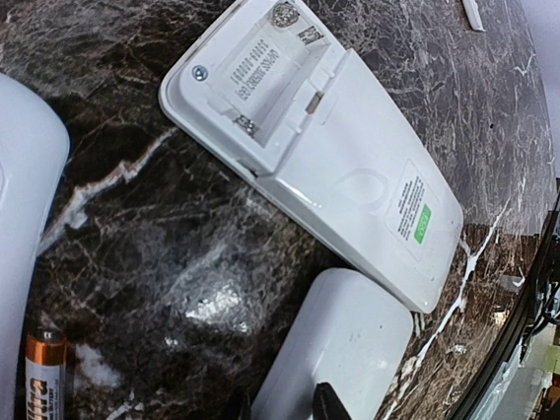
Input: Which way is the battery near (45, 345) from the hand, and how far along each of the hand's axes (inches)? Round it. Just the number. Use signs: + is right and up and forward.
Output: (-2, 1, -1)
